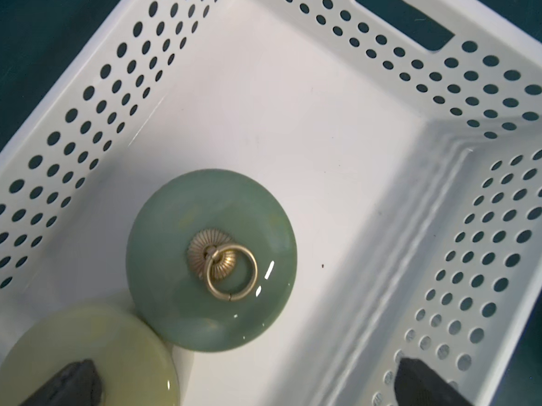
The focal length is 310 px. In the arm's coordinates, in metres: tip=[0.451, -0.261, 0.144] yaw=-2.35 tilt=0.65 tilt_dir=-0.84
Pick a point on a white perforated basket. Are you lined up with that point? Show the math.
White perforated basket: pixel (425, 159)
Going straight down, the gripper lands at: (244, 331)
Gap right in the picture ≈ 0.146 m
Gap up in the picture ≈ 0.097 m
Picture right, in the arm's axes = (cos(yaw), sin(yaw)) = (cos(-2.35), sin(-2.35)) = (-0.703, -0.711)
Picture up, in the arm's axes = (-sin(yaw), cos(yaw)) = (0.711, -0.703)
Move = gap right × picture right + gap up × picture up = 0.146 × (-0.703, -0.711) + 0.097 × (0.711, -0.703) = (-0.034, -0.172) m
Target = tip + move = (0.451, -0.261) + (-0.034, -0.172) = (0.417, -0.433) m
Length of the move = √((-0.034)² + (-0.172)²) = 0.175 m
Lined up (within 0.02 m)? 0.175 ≥ 0.02, so no
